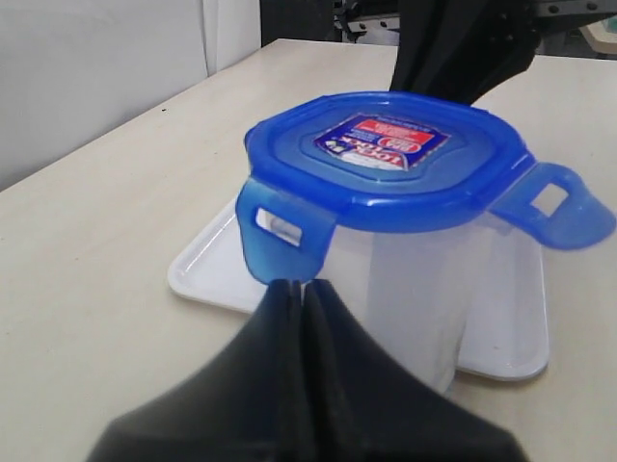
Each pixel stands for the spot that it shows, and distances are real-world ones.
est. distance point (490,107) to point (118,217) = 47.5 centimetres
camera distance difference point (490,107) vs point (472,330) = 32.1 centimetres
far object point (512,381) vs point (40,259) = point (40,259)
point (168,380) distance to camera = 28.5 centimetres
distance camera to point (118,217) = 44.0 centimetres
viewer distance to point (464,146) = 15.0 centimetres
